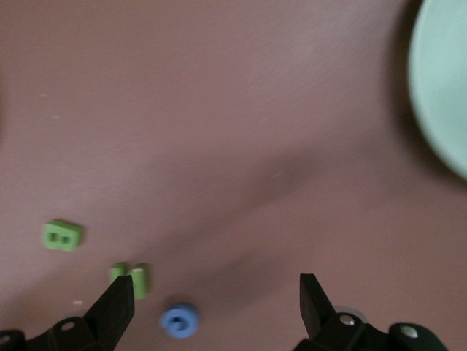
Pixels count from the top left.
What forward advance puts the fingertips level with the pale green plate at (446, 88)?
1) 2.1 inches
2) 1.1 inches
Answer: 1
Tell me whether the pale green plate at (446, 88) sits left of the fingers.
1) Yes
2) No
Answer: 2
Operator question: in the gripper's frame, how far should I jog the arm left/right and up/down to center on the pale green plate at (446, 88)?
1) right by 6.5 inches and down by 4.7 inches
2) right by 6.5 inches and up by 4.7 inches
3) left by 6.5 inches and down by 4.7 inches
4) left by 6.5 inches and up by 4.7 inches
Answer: 2
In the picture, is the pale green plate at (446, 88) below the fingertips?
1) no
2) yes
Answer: 1
